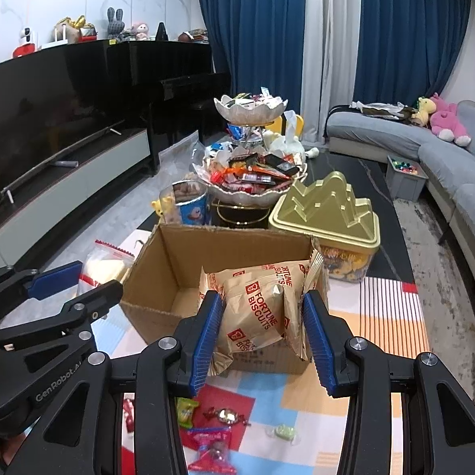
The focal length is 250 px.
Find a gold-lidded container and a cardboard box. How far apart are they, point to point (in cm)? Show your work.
Gold-lidded container: pixel (326, 209), depth ≈ 41.1 cm
Cardboard box: pixel (161, 285), depth ≈ 35.6 cm
Difference in the image plane ≈ 29.2 cm
Depth difference = 41.1 − 35.6 = 5.5 cm
Distance = √(difference in the image plane² + depth difference²) = √(29.2² + 5.5²) = 29.7 cm
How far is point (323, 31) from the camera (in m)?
1.83
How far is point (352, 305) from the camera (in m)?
0.42
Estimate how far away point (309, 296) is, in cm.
10.7
